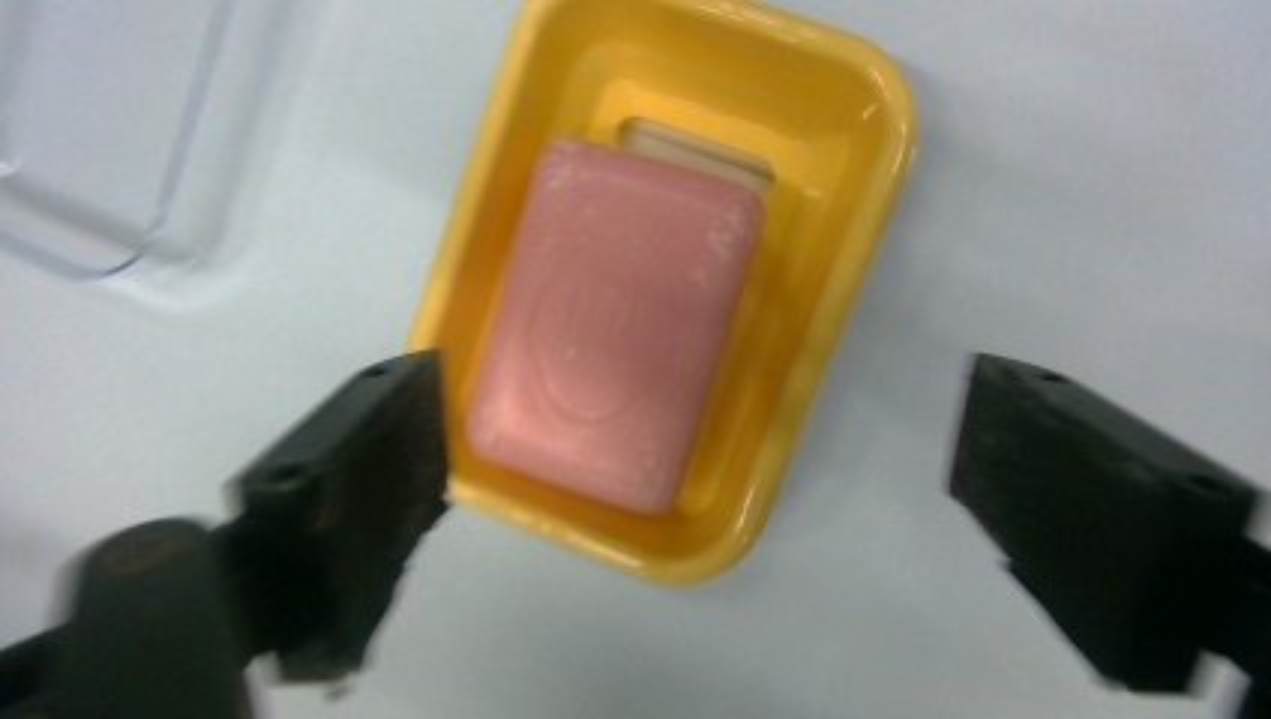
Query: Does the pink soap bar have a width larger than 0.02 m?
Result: Yes
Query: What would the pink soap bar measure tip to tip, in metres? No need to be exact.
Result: around 0.09 m
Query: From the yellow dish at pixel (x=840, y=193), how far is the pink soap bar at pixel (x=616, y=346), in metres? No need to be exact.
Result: roughly 0.06 m
